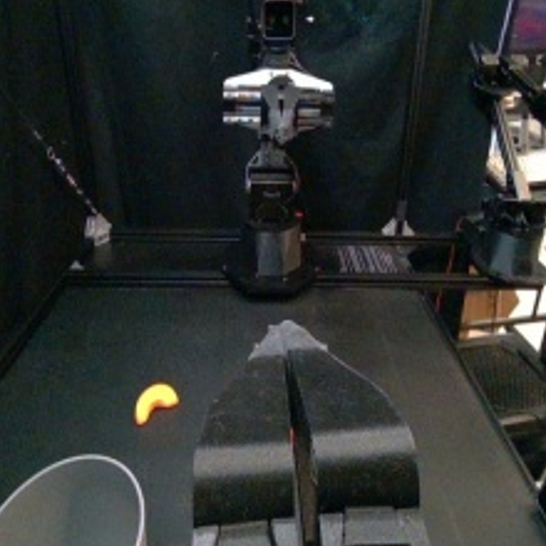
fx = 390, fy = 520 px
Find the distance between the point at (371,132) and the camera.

960 millimetres

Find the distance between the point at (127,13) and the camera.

911 millimetres

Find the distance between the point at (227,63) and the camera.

944 millimetres

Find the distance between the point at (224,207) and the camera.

1056 millimetres

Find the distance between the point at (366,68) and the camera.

910 millimetres

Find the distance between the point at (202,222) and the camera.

1071 millimetres

